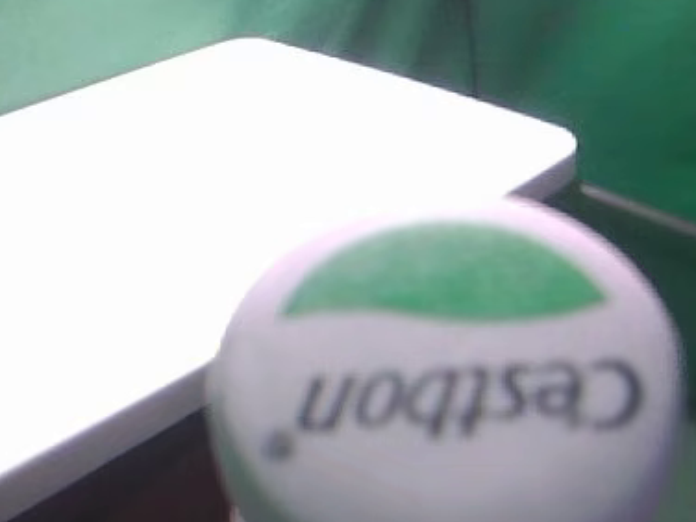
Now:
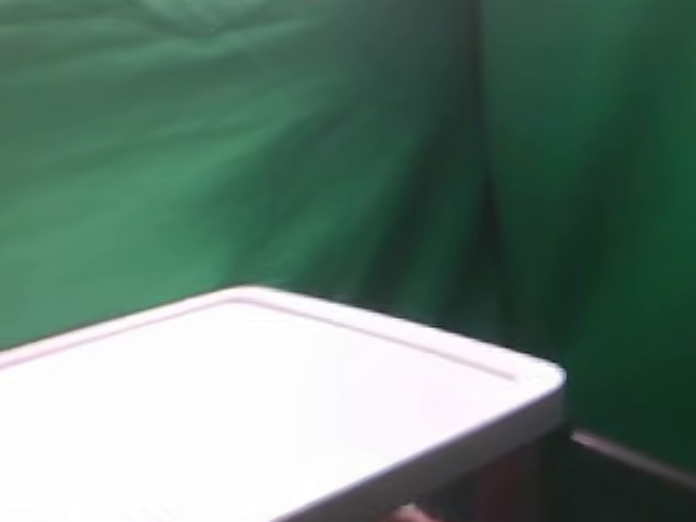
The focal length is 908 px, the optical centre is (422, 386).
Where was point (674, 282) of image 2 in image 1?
[634, 45]
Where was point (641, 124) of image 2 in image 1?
out of view
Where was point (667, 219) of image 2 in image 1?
out of view
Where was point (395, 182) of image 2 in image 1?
out of view
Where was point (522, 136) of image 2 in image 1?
out of view
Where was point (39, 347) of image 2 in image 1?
[76, 103]
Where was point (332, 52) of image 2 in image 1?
out of view
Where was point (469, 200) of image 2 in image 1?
out of view
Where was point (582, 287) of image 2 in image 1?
[548, 45]
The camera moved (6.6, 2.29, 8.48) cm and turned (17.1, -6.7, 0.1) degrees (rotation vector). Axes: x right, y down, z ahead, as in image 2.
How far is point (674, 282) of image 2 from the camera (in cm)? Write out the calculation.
Match in image 1: (634, 45)
Lens distortion: small
Corrected for the turn = (634, 45) rotated by (-17.1, 6.7, -0.1) degrees = (732, 324)
Parallax in x = 732 - 674 = 58 px
Pixels from centre = 732 - 422 = 310 px
Depth = (focal length * move right - pixels from centre * move ahead) / parallax = (908 * 6.6 - 310 * 8.48) / 58 = (5992.8 - 2628.8) / 58 = 3364 / 58 = 58.0 cm
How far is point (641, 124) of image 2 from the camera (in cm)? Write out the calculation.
Match in image 1: out of view, so can't triangulate
Depth ≈ 56.1 cm
